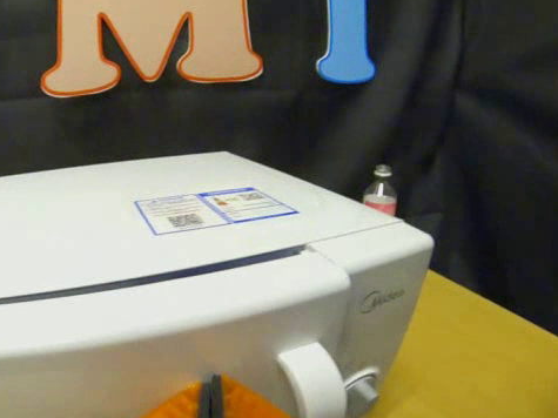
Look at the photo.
**I'm trying to figure out if the surface at [485, 373] or the white microwave oven near [55, 305] is closer to the camera. Which?**
the white microwave oven near [55, 305]

**How far does the round knob near [365, 390] lie from the point of view of this shot (inches)?**
7.8 inches

**From where this photo was taken, how far away is the surface at [141, 44] (inches)?**
18.7 inches

**What's the camera depth reading for the surface at [26, 15] (inches)?**
15.2 inches

**Quick check: how far is the surface at [362, 169] from the round knob near [365, 390] (inches)?**
21.6 inches

**What's farther from the viewpoint: the surface at [294, 69] or the surface at [287, 355]?**
the surface at [294, 69]

**From the camera's point of view, how much farther is the surface at [362, 169] than the surface at [226, 351] (inches)?**
22.5 inches

